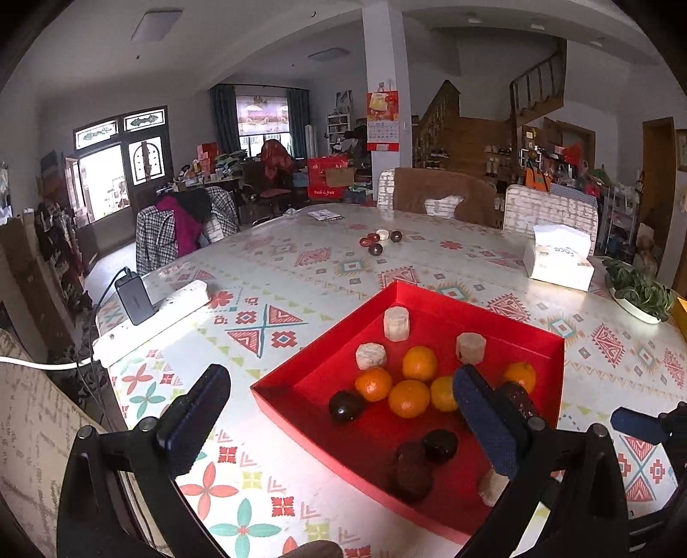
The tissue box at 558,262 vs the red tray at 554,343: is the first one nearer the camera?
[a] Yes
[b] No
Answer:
b
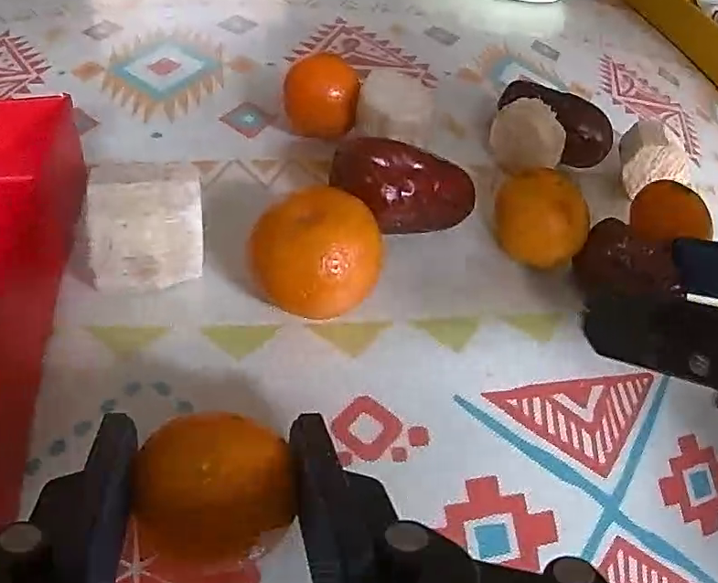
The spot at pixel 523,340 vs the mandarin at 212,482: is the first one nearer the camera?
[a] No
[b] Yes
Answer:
a
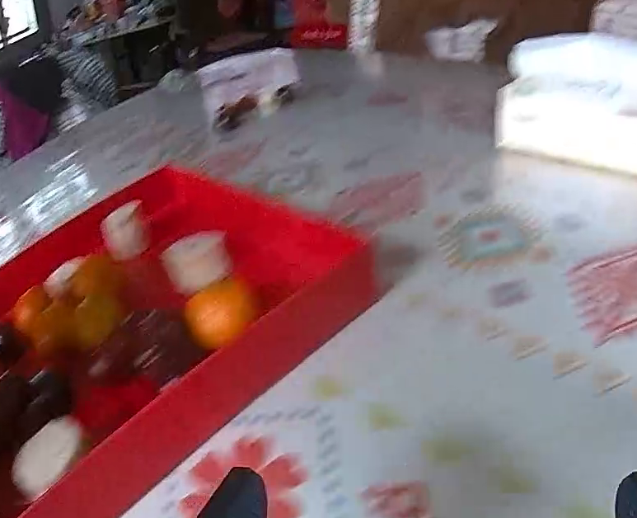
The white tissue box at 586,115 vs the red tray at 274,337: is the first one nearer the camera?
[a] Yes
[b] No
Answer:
b
